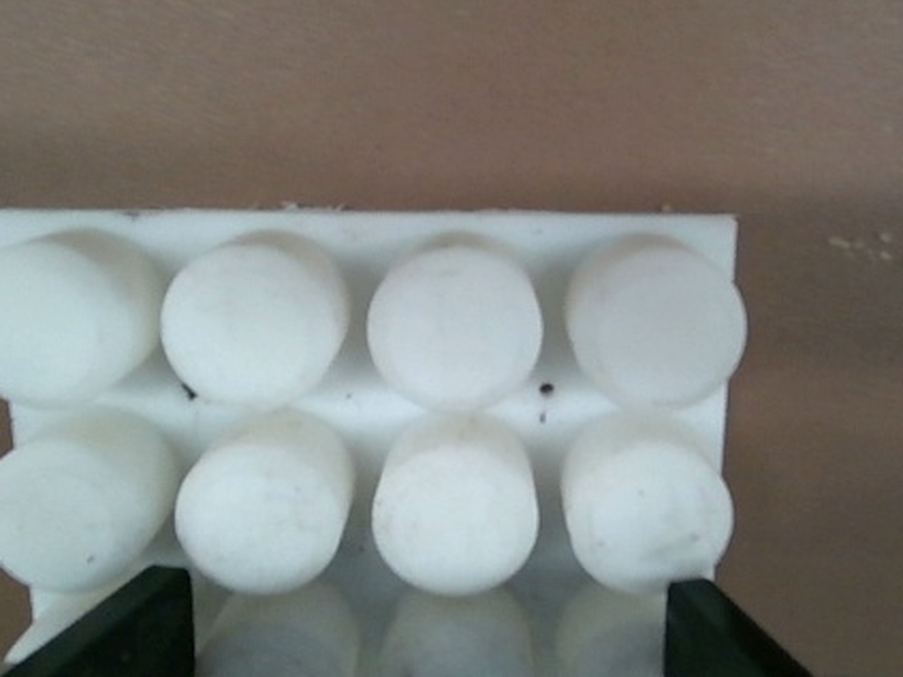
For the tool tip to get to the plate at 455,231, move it 0.2 inches right, 2.7 inches up and 0.8 inches back.
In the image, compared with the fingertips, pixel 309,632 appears lower.
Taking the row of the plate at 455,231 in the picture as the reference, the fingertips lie below it.
